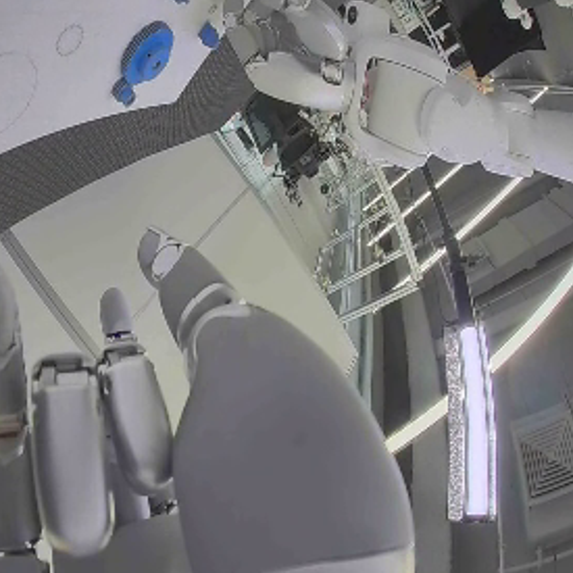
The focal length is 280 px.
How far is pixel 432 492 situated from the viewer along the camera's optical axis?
200.3 cm

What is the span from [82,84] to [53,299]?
88.5cm

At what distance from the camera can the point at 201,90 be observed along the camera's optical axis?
459 mm

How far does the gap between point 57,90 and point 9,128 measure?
5.0 centimetres

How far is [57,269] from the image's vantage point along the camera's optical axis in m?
0.803

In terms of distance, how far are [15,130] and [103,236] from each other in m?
0.969

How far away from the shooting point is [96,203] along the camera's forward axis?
0.978 meters

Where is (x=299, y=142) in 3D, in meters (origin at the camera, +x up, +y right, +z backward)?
(0.871, 0.129, -2.109)

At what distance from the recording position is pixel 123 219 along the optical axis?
1.051m

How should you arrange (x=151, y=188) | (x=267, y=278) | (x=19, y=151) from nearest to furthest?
1. (x=19, y=151)
2. (x=151, y=188)
3. (x=267, y=278)

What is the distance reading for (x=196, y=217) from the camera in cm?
130.1

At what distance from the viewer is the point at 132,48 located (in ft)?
0.700

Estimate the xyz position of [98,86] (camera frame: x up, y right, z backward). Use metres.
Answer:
(0.174, -0.172, -0.219)

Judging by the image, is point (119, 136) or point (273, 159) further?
point (273, 159)

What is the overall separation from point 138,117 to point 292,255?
124.1 cm

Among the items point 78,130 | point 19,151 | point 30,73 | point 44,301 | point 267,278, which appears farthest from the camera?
point 267,278

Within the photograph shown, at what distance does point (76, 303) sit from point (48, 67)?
0.934 m

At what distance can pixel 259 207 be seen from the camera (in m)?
1.521

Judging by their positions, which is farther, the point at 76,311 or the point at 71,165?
the point at 76,311

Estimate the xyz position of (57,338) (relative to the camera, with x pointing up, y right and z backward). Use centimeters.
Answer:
(-12.6, -80.3, -75.8)

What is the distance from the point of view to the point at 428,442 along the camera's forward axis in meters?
2.298

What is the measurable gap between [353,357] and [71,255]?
1.517 meters
